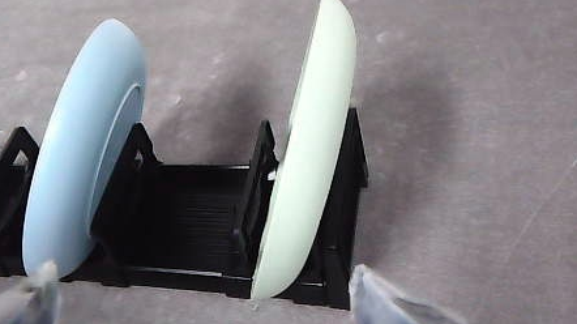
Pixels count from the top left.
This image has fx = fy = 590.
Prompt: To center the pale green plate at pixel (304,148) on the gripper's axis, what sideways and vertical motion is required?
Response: Shift 0.048 m to the right and 0.021 m down.

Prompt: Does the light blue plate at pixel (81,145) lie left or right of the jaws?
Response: Left.

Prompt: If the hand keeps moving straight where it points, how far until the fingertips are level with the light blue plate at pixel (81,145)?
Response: Close to 0.221 m.

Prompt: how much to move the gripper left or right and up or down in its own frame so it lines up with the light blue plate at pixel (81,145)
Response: To line the gripper up with the light blue plate at pixel (81,145) in its own frame, it should move 0.075 m to the left and 0.042 m down.

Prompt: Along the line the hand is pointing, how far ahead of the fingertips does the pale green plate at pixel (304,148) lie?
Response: 0.155 m more.

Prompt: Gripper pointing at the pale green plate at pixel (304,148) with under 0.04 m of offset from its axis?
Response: No

